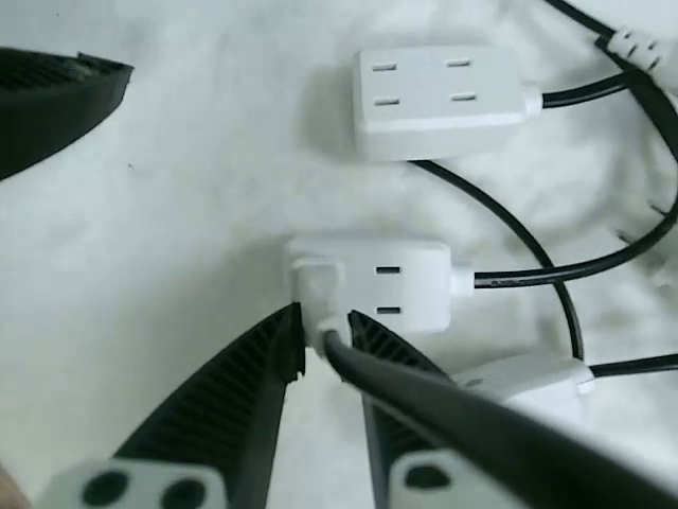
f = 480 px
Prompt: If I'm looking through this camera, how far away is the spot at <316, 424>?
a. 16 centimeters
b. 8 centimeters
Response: a

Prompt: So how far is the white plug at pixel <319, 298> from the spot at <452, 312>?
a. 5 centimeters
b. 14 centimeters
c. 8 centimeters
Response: a

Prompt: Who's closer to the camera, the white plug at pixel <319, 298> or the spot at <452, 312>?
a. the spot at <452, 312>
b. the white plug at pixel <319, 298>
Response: b

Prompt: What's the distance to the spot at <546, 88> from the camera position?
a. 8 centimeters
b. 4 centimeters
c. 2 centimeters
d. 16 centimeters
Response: d

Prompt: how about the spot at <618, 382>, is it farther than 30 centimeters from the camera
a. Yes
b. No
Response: b

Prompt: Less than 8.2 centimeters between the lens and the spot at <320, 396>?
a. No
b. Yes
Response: a

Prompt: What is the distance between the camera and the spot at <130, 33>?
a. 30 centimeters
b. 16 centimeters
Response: b

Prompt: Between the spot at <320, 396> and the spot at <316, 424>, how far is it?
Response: 1 centimeter.

